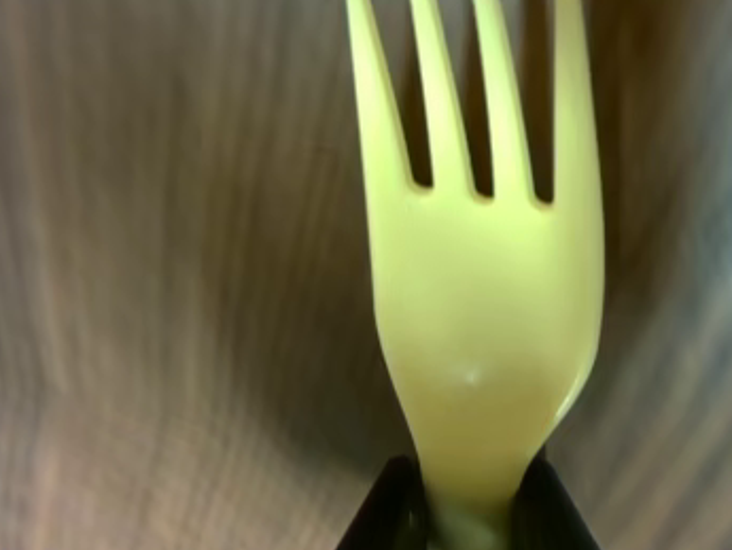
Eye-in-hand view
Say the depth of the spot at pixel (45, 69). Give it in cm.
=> 8.0
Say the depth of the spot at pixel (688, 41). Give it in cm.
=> 5.8
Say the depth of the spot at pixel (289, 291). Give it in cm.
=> 8.8
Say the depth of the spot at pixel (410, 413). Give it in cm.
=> 8.1
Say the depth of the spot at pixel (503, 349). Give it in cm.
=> 7.4
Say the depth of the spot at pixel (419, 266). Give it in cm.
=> 7.3
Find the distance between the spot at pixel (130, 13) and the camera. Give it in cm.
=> 7.3
